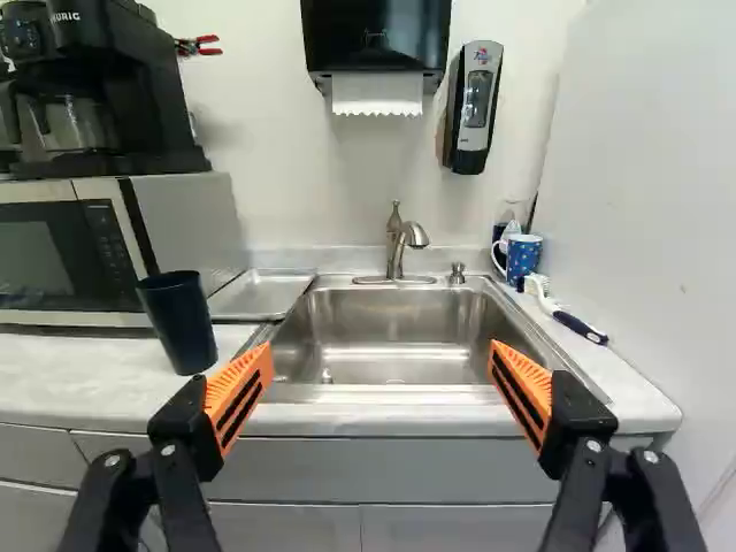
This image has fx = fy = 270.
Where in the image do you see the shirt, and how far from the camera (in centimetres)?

I can't see the shirt here.

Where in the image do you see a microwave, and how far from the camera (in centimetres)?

<194, 225>, 64.2 centimetres

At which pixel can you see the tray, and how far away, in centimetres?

<262, 297>, 76.1 centimetres

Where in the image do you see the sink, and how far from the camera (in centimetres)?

<392, 319>, 84.5 centimetres

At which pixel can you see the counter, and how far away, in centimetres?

<82, 375>, 48.1 centimetres

